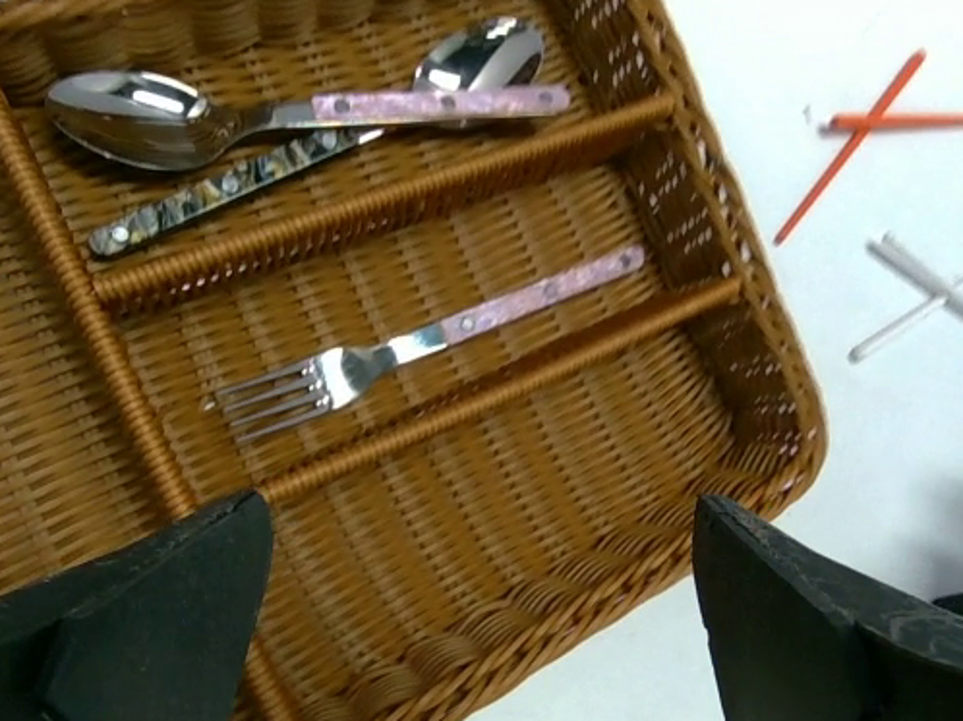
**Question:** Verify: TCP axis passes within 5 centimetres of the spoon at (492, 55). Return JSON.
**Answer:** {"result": true}

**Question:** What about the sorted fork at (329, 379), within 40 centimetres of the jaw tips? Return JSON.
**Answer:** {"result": true}

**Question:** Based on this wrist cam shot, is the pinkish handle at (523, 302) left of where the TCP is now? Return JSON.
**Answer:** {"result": false}

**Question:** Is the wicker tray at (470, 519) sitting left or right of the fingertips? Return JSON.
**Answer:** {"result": "left"}

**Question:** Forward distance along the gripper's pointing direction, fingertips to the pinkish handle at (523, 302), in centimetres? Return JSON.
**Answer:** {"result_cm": 18.3}

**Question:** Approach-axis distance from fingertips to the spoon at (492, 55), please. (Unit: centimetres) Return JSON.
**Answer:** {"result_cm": 25.6}

